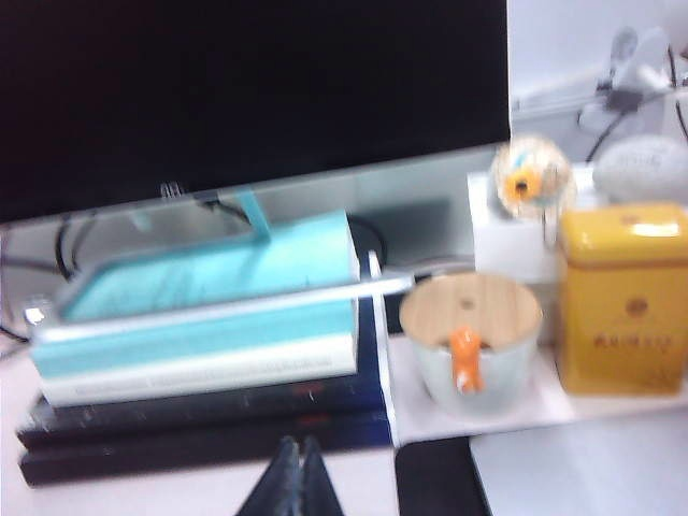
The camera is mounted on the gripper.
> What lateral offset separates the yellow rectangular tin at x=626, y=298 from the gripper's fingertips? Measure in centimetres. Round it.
Probably 19 cm to the right.
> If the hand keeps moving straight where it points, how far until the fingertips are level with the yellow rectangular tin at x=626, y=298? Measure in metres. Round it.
Roughly 0.21 m ahead of the tips.
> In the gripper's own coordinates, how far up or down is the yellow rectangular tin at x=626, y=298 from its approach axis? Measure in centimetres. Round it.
It's 12 cm down in the gripper's frame.
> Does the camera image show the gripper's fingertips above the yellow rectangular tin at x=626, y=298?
No.
